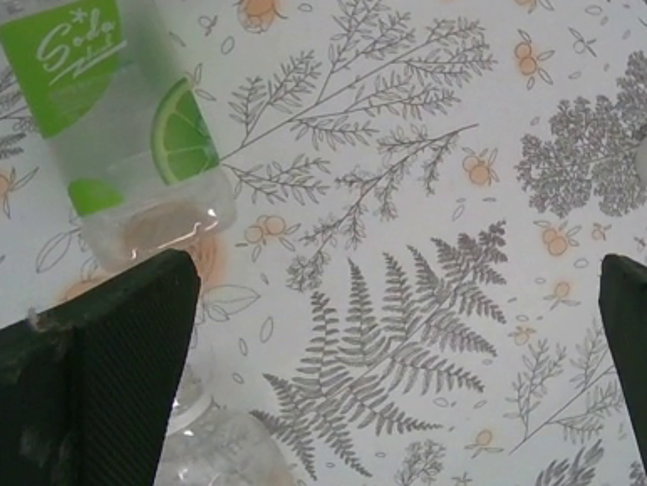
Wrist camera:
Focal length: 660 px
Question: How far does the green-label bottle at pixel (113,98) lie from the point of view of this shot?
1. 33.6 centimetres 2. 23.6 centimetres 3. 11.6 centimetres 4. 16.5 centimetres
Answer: 2.

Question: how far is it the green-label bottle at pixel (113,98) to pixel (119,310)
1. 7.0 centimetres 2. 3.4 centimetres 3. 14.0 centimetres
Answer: 3.

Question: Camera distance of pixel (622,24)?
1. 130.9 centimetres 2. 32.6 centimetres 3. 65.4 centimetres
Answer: 2.

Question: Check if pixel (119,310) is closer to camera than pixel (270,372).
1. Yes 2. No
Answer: 1.

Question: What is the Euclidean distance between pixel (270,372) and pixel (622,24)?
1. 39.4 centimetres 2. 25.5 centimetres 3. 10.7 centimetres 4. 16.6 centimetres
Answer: 2.

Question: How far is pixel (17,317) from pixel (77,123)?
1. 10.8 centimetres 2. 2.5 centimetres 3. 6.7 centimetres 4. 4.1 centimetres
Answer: 1.

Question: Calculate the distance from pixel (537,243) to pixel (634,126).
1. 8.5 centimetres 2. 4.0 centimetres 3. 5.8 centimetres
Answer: 1.

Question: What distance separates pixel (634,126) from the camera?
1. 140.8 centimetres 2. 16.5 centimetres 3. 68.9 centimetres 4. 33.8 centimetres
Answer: 4.

